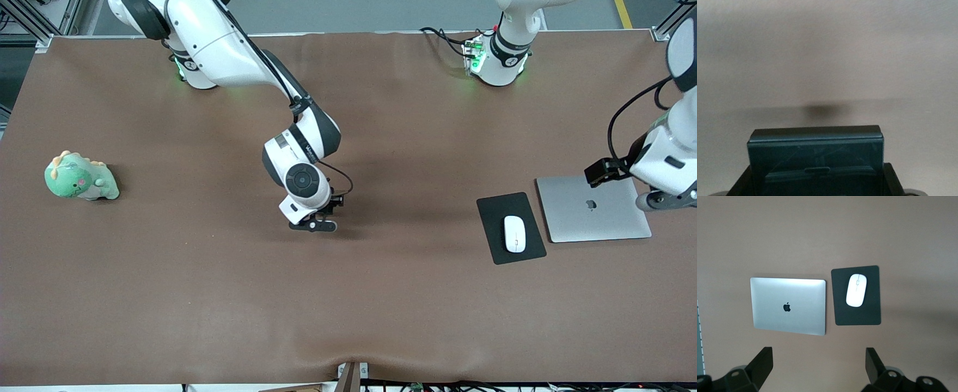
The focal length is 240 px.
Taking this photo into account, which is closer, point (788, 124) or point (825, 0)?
point (825, 0)

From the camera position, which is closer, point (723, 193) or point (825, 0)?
point (723, 193)

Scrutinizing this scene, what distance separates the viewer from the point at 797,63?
0.585 ft

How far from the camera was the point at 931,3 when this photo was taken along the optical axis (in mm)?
160

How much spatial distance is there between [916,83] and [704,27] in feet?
0.524

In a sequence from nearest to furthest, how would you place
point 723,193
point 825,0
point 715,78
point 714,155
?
point 723,193 < point 825,0 < point 715,78 < point 714,155

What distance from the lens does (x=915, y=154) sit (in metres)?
0.204

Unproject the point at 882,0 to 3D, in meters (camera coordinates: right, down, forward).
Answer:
(0.037, -0.067, 0.160)

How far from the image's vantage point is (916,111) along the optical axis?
0.190m

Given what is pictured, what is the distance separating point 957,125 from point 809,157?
131mm

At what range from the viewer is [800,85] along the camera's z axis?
0.184 m

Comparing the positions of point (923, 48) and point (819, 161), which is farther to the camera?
point (923, 48)

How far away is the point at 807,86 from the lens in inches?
7.26

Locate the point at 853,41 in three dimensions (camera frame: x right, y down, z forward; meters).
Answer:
(0.019, -0.041, 0.171)

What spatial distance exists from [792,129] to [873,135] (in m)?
0.045

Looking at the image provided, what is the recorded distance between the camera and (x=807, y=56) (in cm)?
17.6

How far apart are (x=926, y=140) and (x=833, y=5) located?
0.131 meters

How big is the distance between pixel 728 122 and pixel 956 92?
180 millimetres

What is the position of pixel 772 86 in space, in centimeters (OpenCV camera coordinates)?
(-4.2, -0.9, 18.5)

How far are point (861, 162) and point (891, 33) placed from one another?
9.2cm

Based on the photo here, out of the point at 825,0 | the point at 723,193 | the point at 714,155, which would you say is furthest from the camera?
the point at 714,155

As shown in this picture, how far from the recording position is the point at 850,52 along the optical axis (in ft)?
0.570

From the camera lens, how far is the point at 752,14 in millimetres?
166
